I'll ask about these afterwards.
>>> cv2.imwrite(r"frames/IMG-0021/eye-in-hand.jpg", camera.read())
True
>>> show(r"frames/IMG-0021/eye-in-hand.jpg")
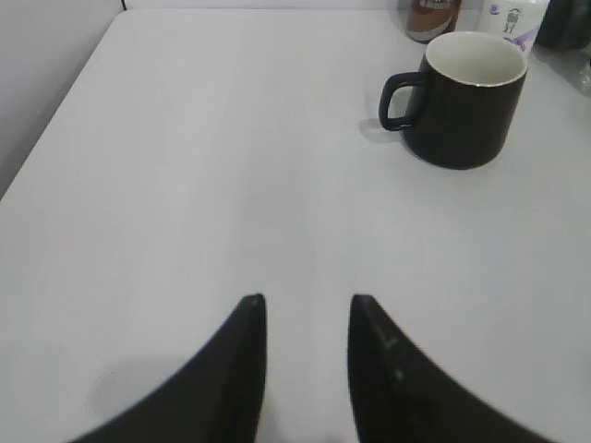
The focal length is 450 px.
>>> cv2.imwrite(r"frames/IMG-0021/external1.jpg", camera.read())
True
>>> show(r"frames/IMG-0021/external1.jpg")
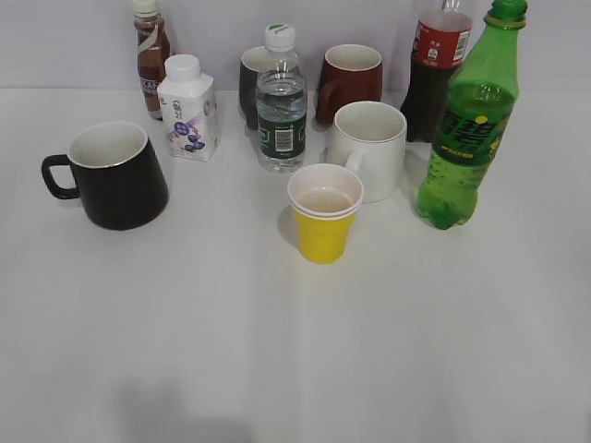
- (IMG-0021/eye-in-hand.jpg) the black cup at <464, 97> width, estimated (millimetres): 102
